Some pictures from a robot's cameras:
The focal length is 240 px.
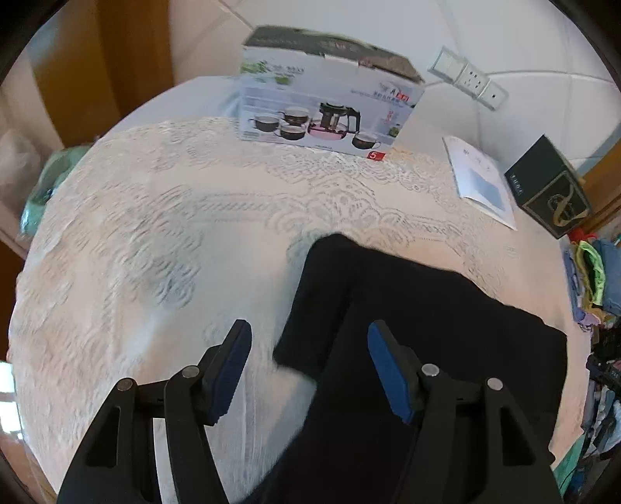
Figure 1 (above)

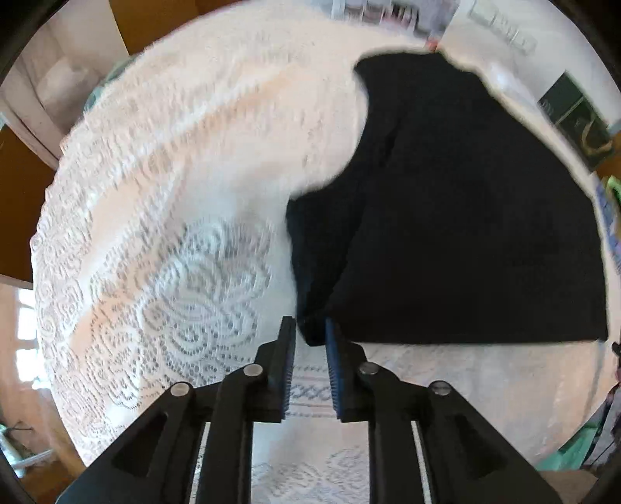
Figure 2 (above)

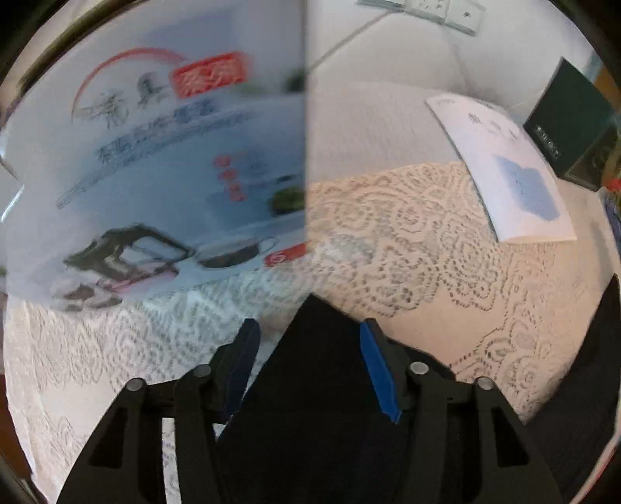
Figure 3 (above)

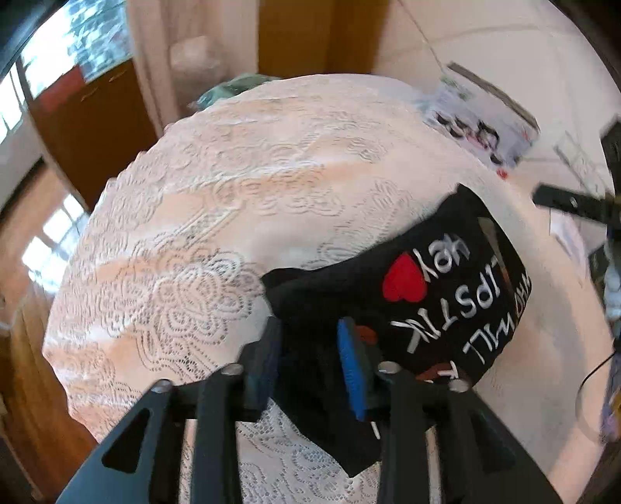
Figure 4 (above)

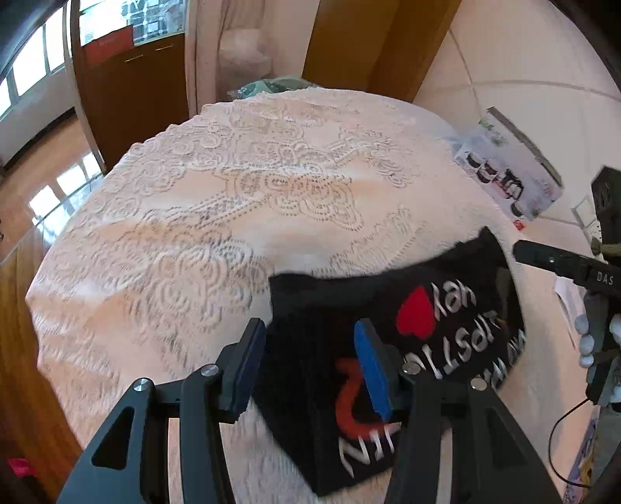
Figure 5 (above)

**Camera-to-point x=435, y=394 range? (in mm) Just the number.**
60

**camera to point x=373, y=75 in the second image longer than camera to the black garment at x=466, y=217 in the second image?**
yes

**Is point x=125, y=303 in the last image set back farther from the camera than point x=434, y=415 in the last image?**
yes

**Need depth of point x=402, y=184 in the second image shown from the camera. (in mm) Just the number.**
154

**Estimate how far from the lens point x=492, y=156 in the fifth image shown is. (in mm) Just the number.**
312

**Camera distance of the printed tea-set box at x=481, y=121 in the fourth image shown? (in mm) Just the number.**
287

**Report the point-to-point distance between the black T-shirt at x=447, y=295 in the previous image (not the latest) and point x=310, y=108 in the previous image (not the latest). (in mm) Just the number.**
347

